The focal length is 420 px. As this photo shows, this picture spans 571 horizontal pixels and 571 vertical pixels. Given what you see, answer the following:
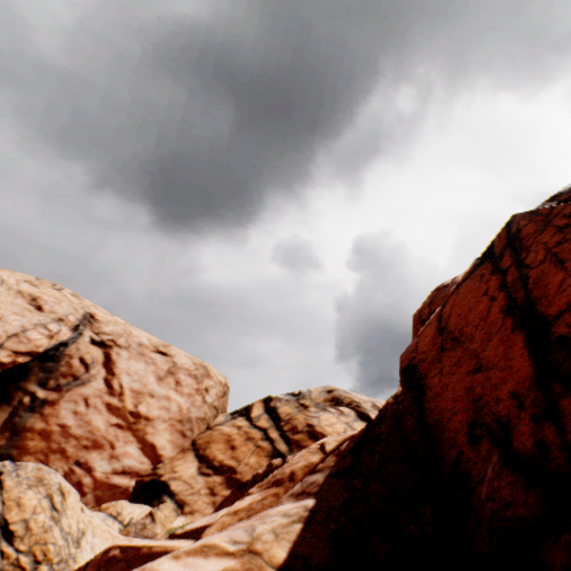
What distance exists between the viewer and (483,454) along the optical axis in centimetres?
923

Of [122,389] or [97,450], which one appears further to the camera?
[122,389]

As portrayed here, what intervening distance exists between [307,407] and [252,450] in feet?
22.8

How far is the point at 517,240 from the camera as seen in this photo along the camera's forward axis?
1160 centimetres

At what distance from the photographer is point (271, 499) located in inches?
519

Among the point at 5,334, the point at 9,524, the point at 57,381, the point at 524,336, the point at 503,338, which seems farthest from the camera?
the point at 57,381

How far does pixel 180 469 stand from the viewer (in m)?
33.3

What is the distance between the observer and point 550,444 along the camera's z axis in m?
7.71

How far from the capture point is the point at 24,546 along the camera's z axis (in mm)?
18410

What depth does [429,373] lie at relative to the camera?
40.6 feet

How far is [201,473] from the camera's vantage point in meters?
32.9

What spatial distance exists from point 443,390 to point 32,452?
30.6 m

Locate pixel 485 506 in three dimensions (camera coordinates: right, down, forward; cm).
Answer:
(431, 478, 859)

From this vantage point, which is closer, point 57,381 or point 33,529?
point 33,529

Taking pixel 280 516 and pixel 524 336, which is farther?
pixel 524 336

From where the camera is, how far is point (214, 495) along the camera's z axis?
1214 inches

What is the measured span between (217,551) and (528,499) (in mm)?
6077

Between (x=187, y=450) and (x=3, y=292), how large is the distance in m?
18.9

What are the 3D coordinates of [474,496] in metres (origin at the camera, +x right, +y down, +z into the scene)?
(4.24, 4.75, 8.94)

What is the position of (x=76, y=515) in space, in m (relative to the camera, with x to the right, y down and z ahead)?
(-11.04, 12.31, 22.47)

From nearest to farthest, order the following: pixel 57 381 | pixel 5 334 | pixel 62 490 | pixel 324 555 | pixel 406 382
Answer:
1. pixel 324 555
2. pixel 406 382
3. pixel 62 490
4. pixel 5 334
5. pixel 57 381

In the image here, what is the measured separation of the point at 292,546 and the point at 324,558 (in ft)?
2.31

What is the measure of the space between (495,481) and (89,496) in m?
31.0
